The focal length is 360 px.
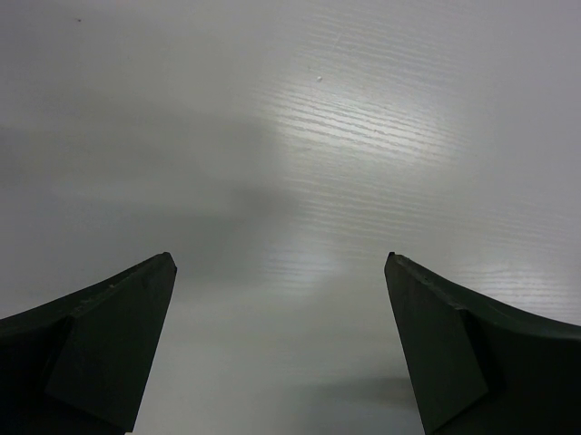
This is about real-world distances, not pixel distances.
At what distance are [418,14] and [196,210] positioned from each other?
0.533 feet

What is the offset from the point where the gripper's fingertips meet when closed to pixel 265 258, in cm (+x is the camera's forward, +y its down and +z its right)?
(6.9, 0.6, -1.1)

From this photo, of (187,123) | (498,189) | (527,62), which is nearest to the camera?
(187,123)

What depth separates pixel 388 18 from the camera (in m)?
0.189

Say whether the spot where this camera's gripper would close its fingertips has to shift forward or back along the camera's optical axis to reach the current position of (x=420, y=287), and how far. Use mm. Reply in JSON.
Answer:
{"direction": "back", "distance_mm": 39}

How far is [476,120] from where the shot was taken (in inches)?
8.61

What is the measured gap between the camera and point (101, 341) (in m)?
0.094

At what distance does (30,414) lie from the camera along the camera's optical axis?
0.233 ft

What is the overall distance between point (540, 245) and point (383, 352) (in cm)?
14.2

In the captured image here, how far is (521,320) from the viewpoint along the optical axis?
77 millimetres

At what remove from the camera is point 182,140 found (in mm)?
186

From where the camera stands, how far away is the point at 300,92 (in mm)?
191

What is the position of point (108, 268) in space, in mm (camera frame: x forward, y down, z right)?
(199, 29, -105)

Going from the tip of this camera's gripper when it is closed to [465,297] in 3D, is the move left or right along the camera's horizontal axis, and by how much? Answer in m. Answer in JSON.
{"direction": "right", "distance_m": 0.052}

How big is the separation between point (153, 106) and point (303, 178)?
0.289ft

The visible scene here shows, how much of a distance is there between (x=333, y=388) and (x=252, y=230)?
141mm

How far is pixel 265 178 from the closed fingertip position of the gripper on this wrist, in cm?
6.8

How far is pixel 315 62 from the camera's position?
0.618 feet

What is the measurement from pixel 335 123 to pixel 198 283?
12.4 centimetres

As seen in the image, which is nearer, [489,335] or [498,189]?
[489,335]

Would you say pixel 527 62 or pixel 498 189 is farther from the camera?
pixel 498 189

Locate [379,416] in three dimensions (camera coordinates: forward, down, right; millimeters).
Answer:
(283, 159, 68)

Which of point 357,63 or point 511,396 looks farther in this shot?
point 357,63

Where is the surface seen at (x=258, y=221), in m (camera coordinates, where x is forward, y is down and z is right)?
(0.210, 0.002, -0.021)

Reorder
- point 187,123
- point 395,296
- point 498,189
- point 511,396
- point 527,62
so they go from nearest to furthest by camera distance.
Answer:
1. point 511,396
2. point 395,296
3. point 187,123
4. point 527,62
5. point 498,189

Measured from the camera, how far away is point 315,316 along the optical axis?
239mm

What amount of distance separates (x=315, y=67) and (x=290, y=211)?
0.266 feet
